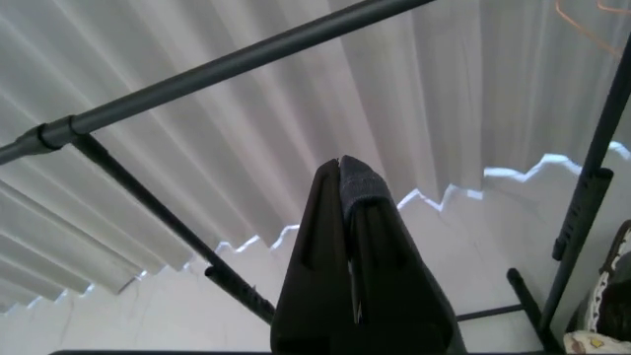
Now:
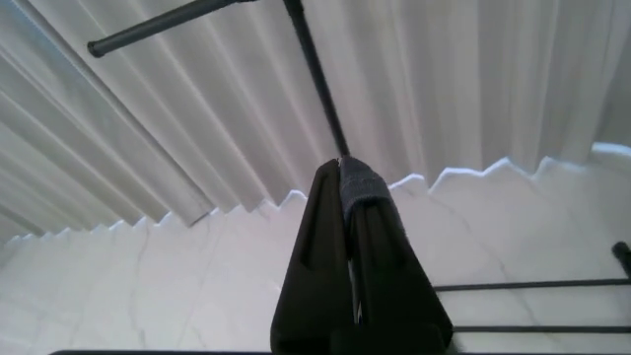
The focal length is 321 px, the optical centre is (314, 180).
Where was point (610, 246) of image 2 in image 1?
[505, 272]
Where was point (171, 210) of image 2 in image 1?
[92, 281]
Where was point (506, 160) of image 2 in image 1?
[416, 192]
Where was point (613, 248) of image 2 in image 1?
[507, 275]
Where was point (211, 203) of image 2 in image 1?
[137, 267]
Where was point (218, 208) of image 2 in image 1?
[145, 271]
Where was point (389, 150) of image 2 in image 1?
[305, 197]
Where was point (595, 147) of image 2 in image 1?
[486, 173]
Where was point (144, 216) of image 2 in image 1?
[65, 289]
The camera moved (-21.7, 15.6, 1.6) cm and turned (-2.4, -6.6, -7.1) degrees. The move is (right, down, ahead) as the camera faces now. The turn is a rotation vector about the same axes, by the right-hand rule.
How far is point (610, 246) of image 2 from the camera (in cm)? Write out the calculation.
Same point in image 1: (505, 272)
Lens distortion: small
With the camera's turn undone = (505, 272) rotated by (2.4, 6.6, 7.1) degrees = (543, 291)
Disparity in x = 543 - 610 = -67 px
Pixels from centre = 543 - 314 = 229 px
Depth = (focal length · move right - pixels from centre · move ahead) / disparity = (321 · (-21.7) - 229 · 1.6) / (-67) = (-6965.7 - 366.4) / (-67) = -7332.1 / (-67) = 109.4 cm
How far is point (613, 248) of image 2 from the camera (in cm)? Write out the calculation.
Same point in image 1: (507, 275)
Lens distortion: small
With the camera's turn undone = (507, 275) rotated by (2.4, 6.6, 7.1) degrees = (544, 294)
Disparity in x = 544 - 613 = -69 px
Pixels from centre = 544 - 314 = 230 px
Depth = (focal length · move right - pixels from centre · move ahead) / disparity = (321 · (-21.7) - 230 · 1.6) / (-69) = (-6965.7 - 368) / (-69) = -7333.7 / (-69) = 106.3 cm
